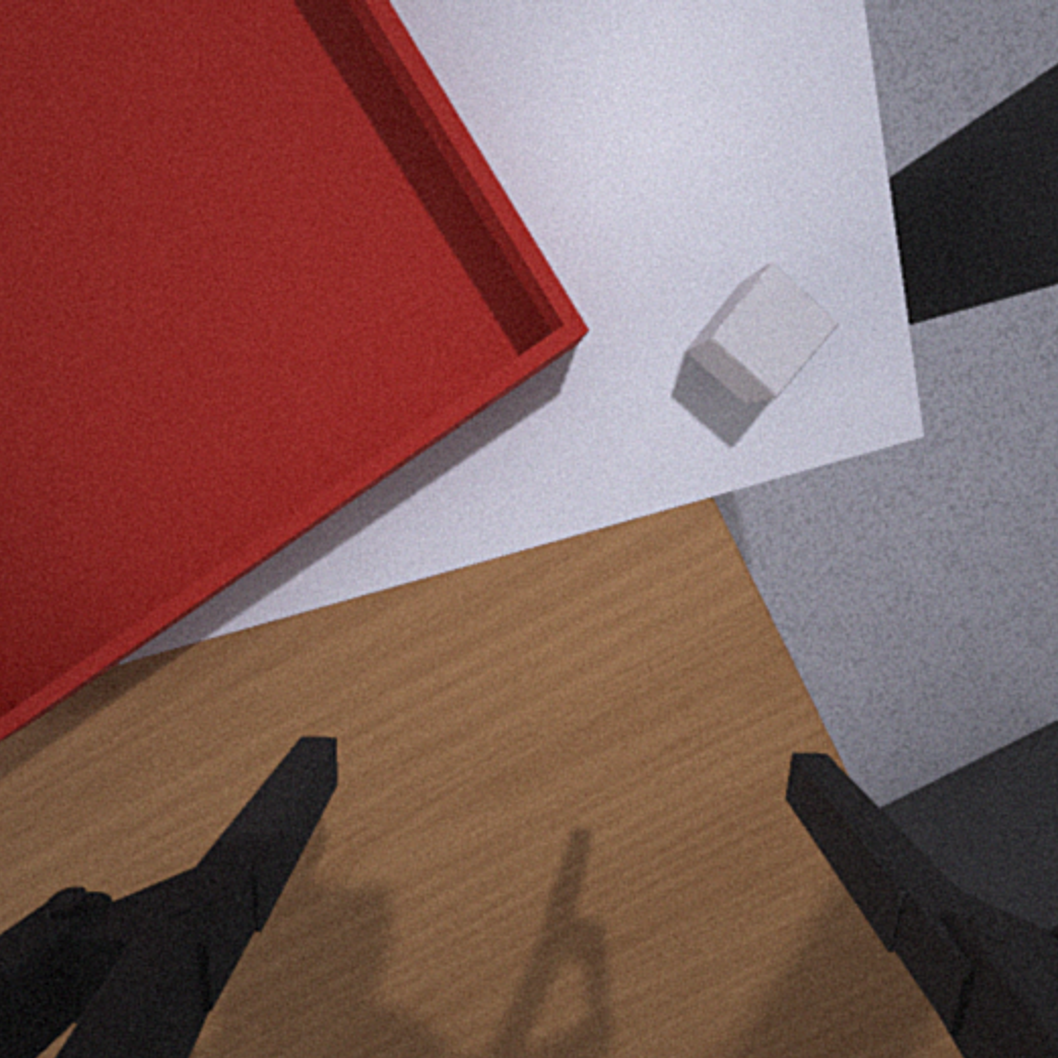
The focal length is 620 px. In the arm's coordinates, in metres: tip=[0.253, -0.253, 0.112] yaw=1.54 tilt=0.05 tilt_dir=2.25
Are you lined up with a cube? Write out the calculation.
Cube: at (762, 336)
Going straight down, the gripper lands at: (533, 597)
Gap right in the picture ≈ 0.079 m
Gap up in the picture ≈ 0.109 m
Picture right, in the arm's axes = (cos(yaw), sin(yaw)) = (cos(1.54), sin(1.54)) = (0.031, 1.000)
Picture up, in the arm's axes = (-sin(yaw), cos(yaw)) = (-1.000, 0.031)
Move = gap right × picture right + gap up × picture up = 0.079 × (0.031, 1.000) + 0.109 × (-1.000, 0.031) = (-0.107, 0.082) m
Target = tip + move = (0.253, -0.253) + (-0.107, 0.082) = (0.146, -0.171) m
Distance to move = √((-0.107)² + 0.082²) = 0.135 m
Lined up (within 0.02 m)? 0.135 ≥ 0.02, so no
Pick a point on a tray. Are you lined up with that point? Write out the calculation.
Tray: at (202, 311)
Going straight down, the gripper lands at: (533, 597)
Gap right in the picture ≈ -0.136 m
Gap up in the picture ≈ 0.116 m
Picture right, in the arm's axes = (cos(yaw), sin(yaw)) = (cos(1.54), sin(1.54)) = (0.031, 1.000)
Picture up, in the arm's axes = (-sin(yaw), cos(yaw)) = (-1.000, 0.031)
Move = gap right × picture right + gap up × picture up = -0.136 × (0.031, 1.000) + 0.116 × (-1.000, 0.031) = (-0.120, -0.132) m
Target = tip + move = (0.253, -0.253) + (-0.120, -0.132) = (0.133, -0.385) m
Distance to move = √((-0.120)² + (-0.132)²) = 0.178 m
Lined up (within 0.02 m)? 0.178 ≥ 0.02, so no
